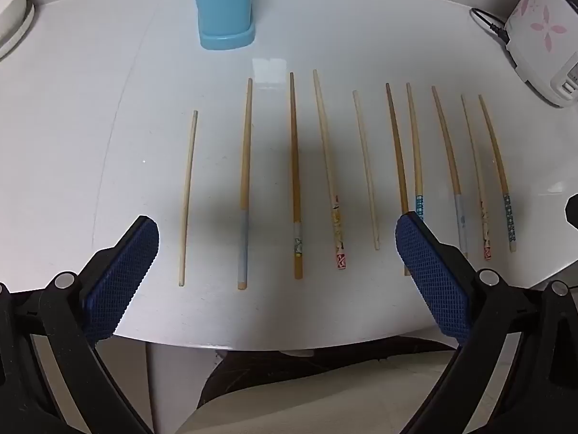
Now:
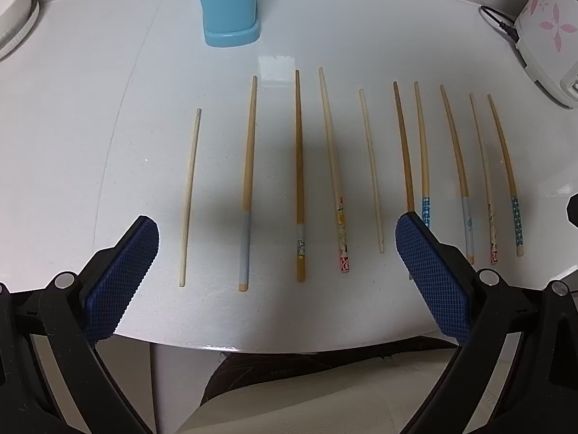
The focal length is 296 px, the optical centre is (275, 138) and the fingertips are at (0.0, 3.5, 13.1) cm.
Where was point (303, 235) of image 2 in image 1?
[300, 233]
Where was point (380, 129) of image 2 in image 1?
[374, 130]
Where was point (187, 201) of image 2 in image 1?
[185, 202]
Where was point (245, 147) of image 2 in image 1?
[242, 148]
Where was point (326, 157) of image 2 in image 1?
[322, 158]
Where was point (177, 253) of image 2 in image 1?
[176, 253]
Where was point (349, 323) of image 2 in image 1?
[347, 321]
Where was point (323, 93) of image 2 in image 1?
[317, 95]
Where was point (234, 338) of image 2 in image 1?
[234, 337]
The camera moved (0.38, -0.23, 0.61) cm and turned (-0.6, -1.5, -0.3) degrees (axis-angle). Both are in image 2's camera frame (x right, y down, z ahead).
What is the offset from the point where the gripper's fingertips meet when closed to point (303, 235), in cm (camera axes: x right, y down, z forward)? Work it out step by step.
Match in image 1: (300, 233)
Lens distortion: small
Without the rotation = (300, 233) rotated by (0.6, 1.5, 0.3) degrees = (307, 230)
Parallax in y = 230 - 235 = -5 px, too small to triangulate
Depth by eye ~ 27.1 cm
Right of the camera ~ 2.7 cm
Down from the camera ~ 9.2 cm
From the fingertips = (right, down, depth) - fingertips = (2.7, 9.2, 27.1) - (0.0, 3.5, 13.1) = (2.7, 5.7, 14.0) cm
Between the fingers? no
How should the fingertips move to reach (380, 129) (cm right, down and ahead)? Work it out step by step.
Match in image 1: (374, 130)
Lens distortion: small
Without the rotation = (374, 130) rotated by (0.6, 1.5, 0.3) degrees = (383, 127)
Parallax in x = 383 - 380 = 3 px, too small to triangulate
Depth by eye ~ 32.9 cm
Right of the camera ~ 12.2 cm
Down from the camera ~ -1.1 cm
From the fingertips = (right, down, depth) - fingertips = (12.2, -1.1, 32.9) - (0.0, 3.5, 13.1) = (12.2, -4.6, 19.8) cm
Between the fingers? no
